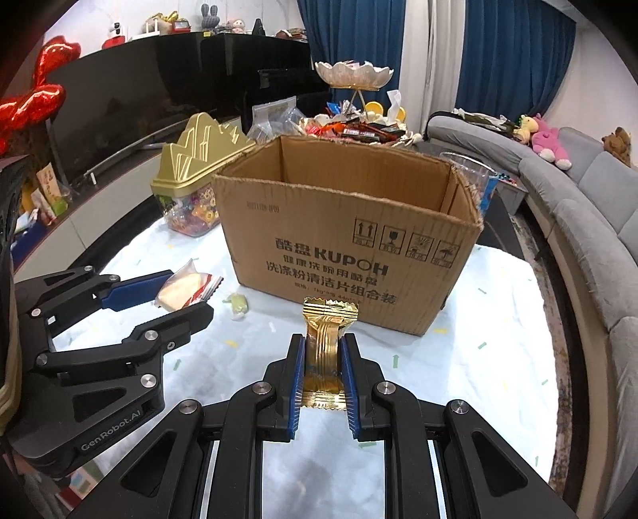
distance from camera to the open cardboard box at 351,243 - 19 cm
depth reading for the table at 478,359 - 23 cm
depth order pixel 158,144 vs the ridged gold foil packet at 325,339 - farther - pixel 158,144
